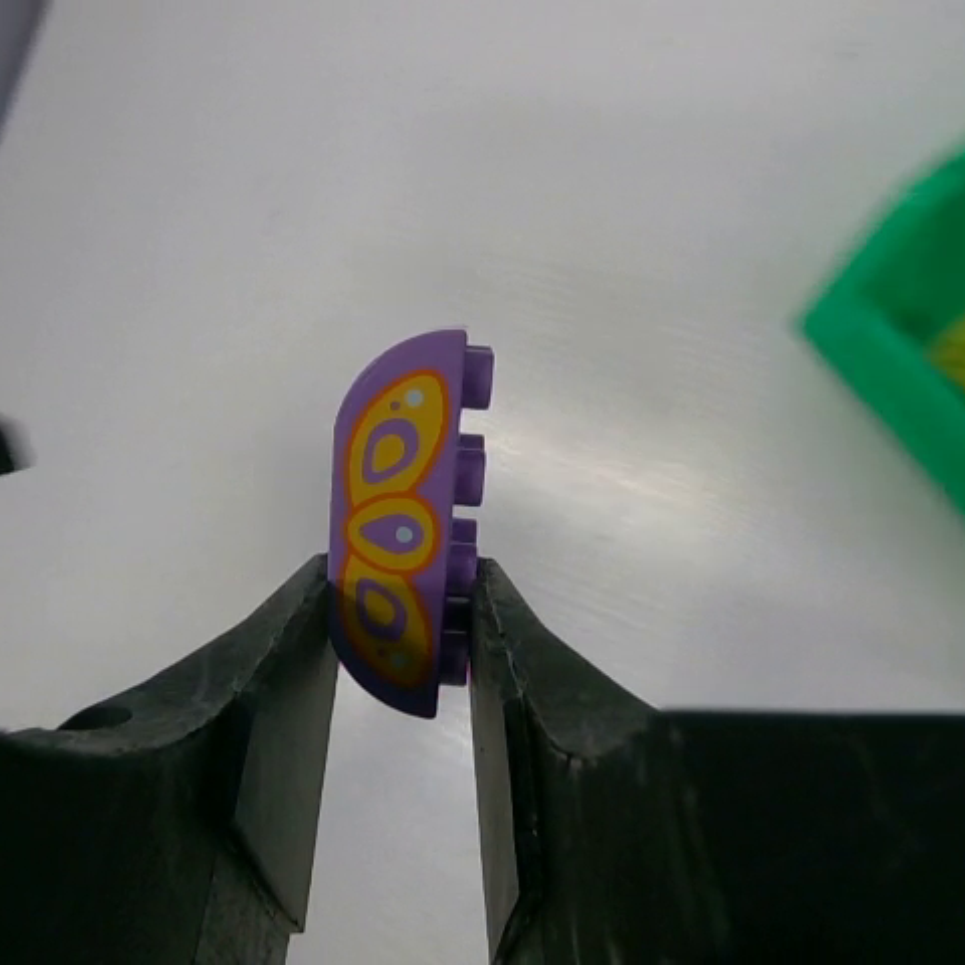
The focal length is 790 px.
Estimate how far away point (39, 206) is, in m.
0.57
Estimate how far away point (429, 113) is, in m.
0.43
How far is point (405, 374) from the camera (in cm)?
12.0
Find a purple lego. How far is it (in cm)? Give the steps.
Pixel: (405, 463)
Edges: (391, 704), (418, 337)
Apparent span = √((418 - 391)² + (704 - 337)²) = 368 px
Real span ≈ 5.9 cm
Depth = focal length · real span / apparent span = 790 · 5.9 / 368 = 12.7 cm
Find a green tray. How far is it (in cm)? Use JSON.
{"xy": [935, 322], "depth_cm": 28.8}
